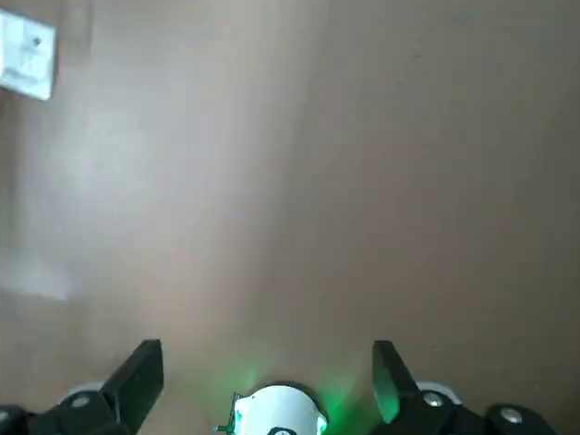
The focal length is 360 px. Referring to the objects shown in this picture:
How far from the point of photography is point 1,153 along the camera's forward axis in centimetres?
57.2

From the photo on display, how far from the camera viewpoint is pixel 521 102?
1.672 ft

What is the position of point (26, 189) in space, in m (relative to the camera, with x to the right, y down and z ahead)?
(-0.439, -0.046, 0.591)

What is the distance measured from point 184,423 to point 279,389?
0.767 ft

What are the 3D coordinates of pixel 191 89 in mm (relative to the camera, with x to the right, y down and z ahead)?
(-145, -189, 526)

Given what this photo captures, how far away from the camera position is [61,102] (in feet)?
1.775

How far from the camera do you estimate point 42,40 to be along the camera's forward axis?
0.510m

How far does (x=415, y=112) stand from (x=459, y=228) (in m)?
0.203

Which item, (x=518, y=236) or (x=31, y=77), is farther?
(x=518, y=236)

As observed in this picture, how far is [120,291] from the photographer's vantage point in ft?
2.124

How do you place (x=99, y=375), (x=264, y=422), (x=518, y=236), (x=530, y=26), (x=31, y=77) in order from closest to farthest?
(x=530, y=26) → (x=31, y=77) → (x=518, y=236) → (x=264, y=422) → (x=99, y=375)

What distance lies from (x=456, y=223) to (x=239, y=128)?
376mm

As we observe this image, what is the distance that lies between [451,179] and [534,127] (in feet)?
0.442

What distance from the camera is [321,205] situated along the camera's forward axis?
1.889ft

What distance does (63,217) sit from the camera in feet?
1.985

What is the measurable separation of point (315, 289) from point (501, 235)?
31.9cm

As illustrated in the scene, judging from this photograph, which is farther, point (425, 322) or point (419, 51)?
point (425, 322)

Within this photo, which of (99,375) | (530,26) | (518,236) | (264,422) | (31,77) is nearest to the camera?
(530,26)

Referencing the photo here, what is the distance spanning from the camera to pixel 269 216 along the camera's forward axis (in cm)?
58.7

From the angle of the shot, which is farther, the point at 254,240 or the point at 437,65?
the point at 254,240

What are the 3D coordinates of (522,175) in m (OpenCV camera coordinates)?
(0.356, -0.064, 0.544)

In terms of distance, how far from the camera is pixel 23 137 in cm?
56.1

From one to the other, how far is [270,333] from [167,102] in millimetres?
434
